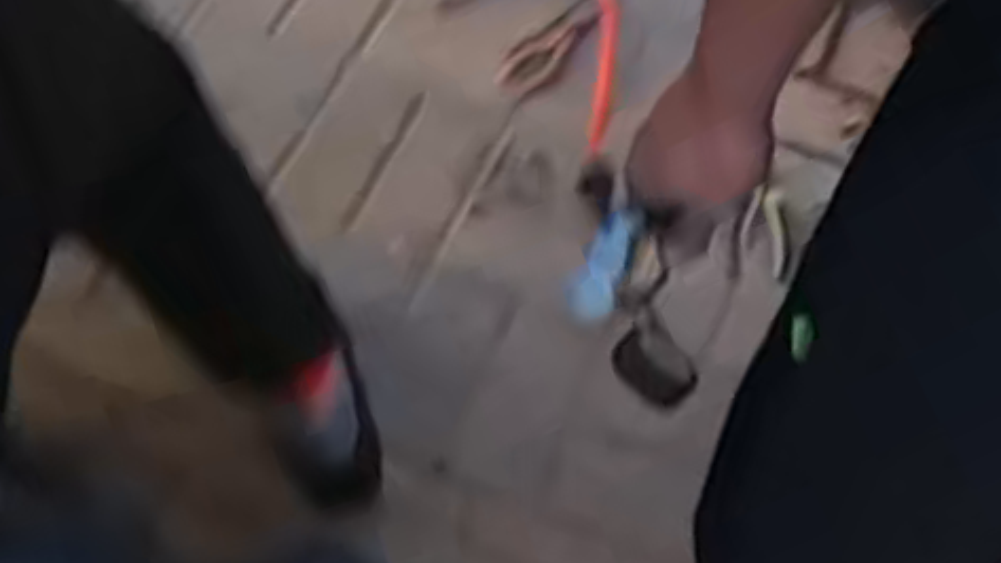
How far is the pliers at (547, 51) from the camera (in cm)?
148.6
